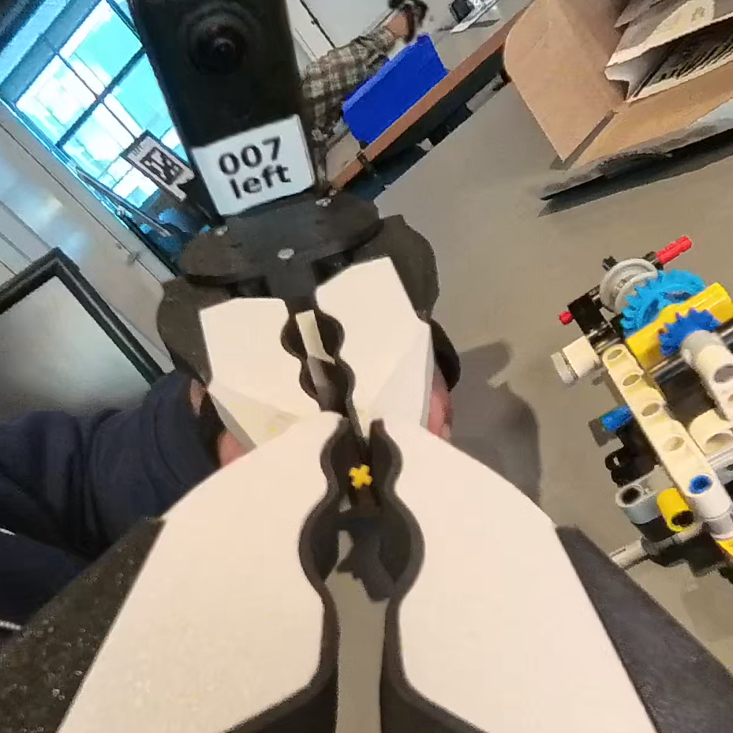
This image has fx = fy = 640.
Input: Could you estimate how far the spot at (681, 457) is from the camera? No need to be exact. Don't use digits.
Output: Fifteen centimetres.
Input: Checking: how far is the spot at (403, 95) from my camera right now? No need to be exact. Don't use digits.
Output: One hundred eighty-three centimetres.
Input: Is the spot at (393, 709) more in the foreground than the spot at (141, 90)?
Output: Yep.
Input: What distance separates the spot at (121, 416) from the camera? No need to be exact. Don't use digits.
Output: Thirty-nine centimetres.
Input: In terms of distance to the camera, which is greater: the spot at (176, 323) or the spot at (126, 360)?
Output: The spot at (126, 360).
Input: How far is the spot at (126, 360) located from the spot at (176, 323)? No need to be exact. Don't use digits.
Output: Sixty-nine centimetres.
Input: Checking: how far is the spot at (121, 416) from the spot at (403, 95)? No need to be exact. Don't use digits.
Output: One hundred sixty-two centimetres.
